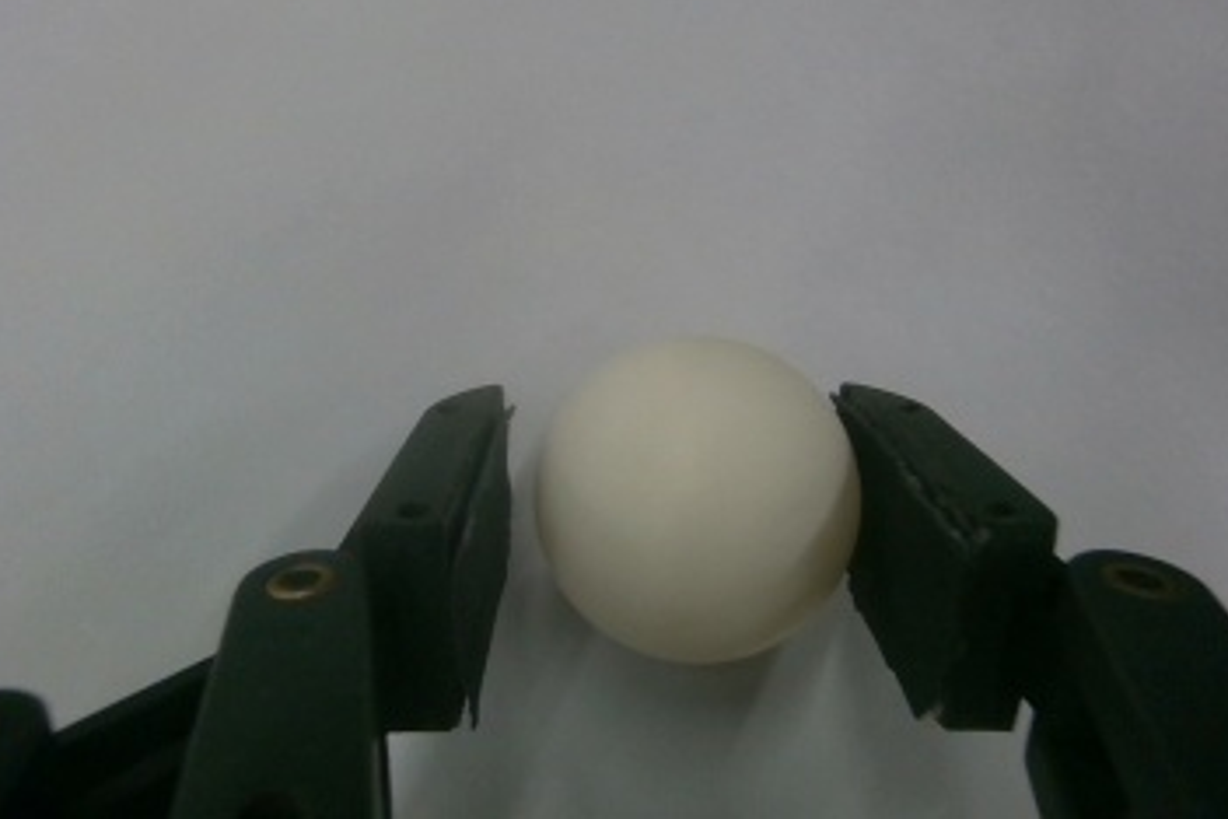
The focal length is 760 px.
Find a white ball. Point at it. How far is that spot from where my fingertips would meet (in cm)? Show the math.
Where the fingertips would meet: pixel (660, 449), depth ≈ 11.4 cm
White ball: pixel (701, 495), depth ≈ 7.2 cm
Forward = object depth − fingertip depth = 7.2 − 11.4 = -4.2 cm
Right of the fingertips ≈ 0.0 cm
Down from the fingertips ≈ 0.2 cm
Total distance = √(forward² + right² + down²) = √((-4.2)² + 0.0² + 0.2²) = 4.2 cm
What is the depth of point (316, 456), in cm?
12.0
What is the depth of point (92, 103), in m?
0.161
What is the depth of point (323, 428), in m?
0.122
